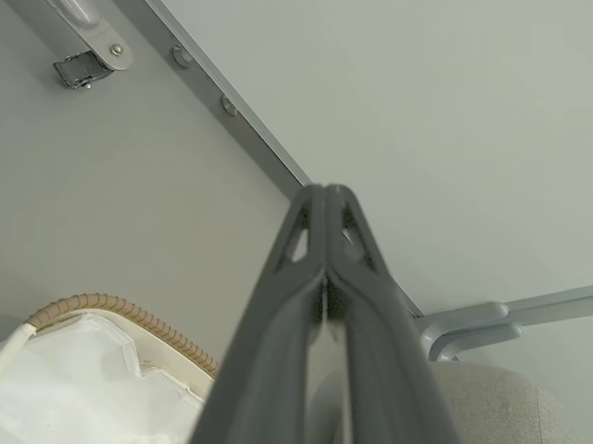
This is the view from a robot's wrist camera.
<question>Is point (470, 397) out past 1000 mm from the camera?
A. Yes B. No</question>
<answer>B.</answer>
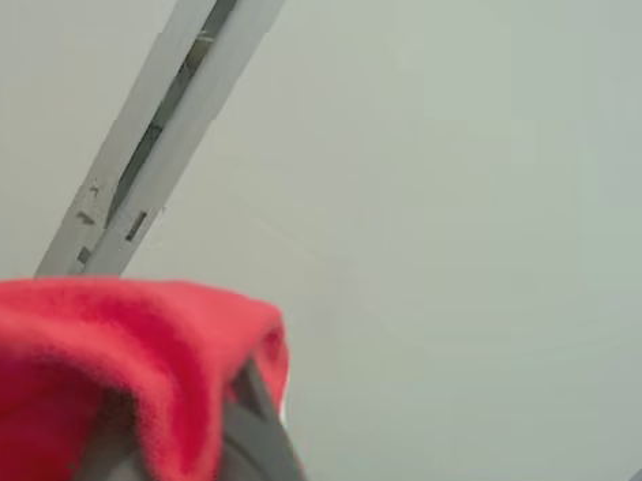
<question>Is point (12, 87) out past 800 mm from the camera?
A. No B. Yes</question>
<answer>A.</answer>
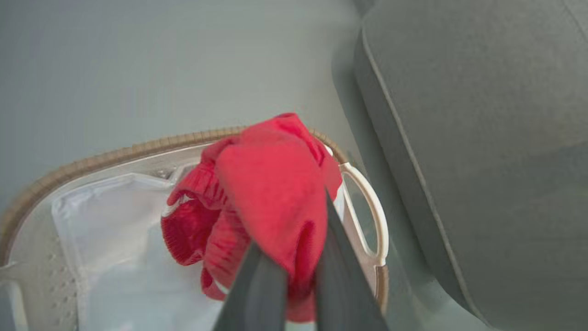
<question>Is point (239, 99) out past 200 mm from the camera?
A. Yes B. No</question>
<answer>A.</answer>
